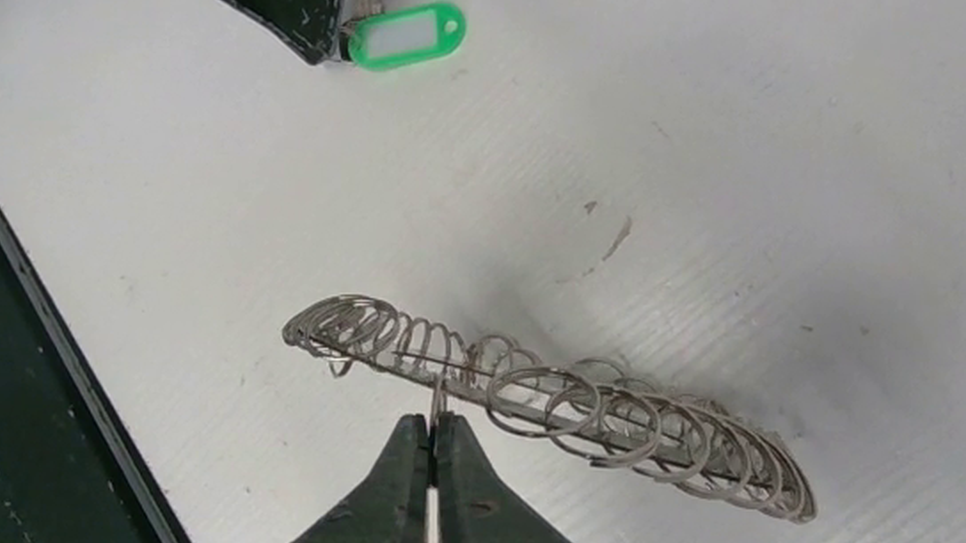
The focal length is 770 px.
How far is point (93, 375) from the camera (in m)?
0.38
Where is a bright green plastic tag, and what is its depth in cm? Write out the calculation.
Pixel: (405, 36)
Opposite edges: (351, 48), (466, 24)
Span in the image = √((466 − 351)² + (48 − 24)²) = 117 px
Actual span ≈ 5.0 cm
Distance = focal length × actual span / span in the image = 770 × 5.0 / 117 = 32.9 cm
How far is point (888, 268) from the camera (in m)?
0.24
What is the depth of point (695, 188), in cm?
26.8
